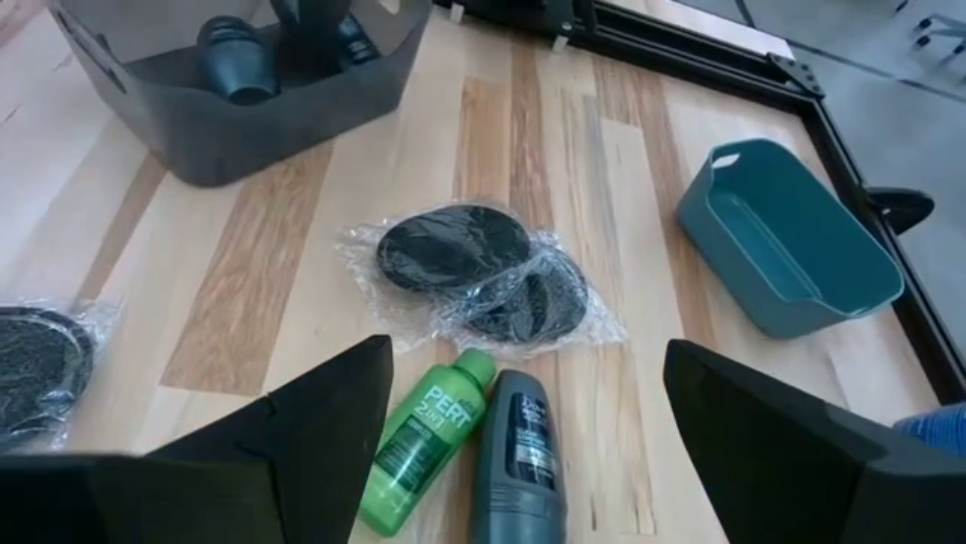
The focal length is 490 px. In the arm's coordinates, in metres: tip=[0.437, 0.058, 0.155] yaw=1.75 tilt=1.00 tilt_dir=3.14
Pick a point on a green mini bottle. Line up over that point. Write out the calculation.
Green mini bottle: at (430, 423)
Going straight down, the gripper lands at: (419, 492)
Offset right in the image ≈ 0.003 m
Offset up in the image ≈ 0.031 m
Image right, in the arm's axes = (cos(yaw), sin(yaw)) = (cos(1.75), sin(1.75)) = (-0.178, 0.984)
Image up, in the arm's axes = (-sin(yaw), cos(yaw)) = (-0.984, -0.178)
Move = offset right * image right + offset up * image up = 0.003 * (-0.178, 0.984) + 0.031 * (-0.984, -0.178) = (-0.031, -0.003) m
New position = tip + move = (0.437, 0.058) + (-0.031, -0.003) = (0.406, 0.055) m
Distance to move = sqrt((-0.031)^2 + (-0.003)^2) = 0.031 m
Lined up already (within 0.02 m)? 0.031 >= 0.02, so no
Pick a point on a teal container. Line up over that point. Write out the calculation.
Teal container: at (809, 274)
Going straight down, the gripper lands at: (419, 492)
Offset right in the image ≈ 0.315 m
Offset up in the image ≈ 0.187 m
Image right, in the arm's axes = (cos(yaw), sin(yaw)) = (cos(1.75), sin(1.75)) = (-0.178, 0.984)
Image up, in the arm's axes = (-sin(yaw), cos(yaw)) = (-0.984, -0.178)
Move = offset right * image right + offset up * image up = 0.315 * (-0.178, 0.984) + 0.187 * (-0.984, -0.178) = (-0.240, 0.277) m
New position = tip + move = (0.437, 0.058) + (-0.240, 0.277) = (0.197, 0.335) m
Distance to move = sqrt((-0.240)^2 + 0.277^2) = 0.367 m
Lined up already (within 0.02 m)? 0.367 >= 0.02, so no
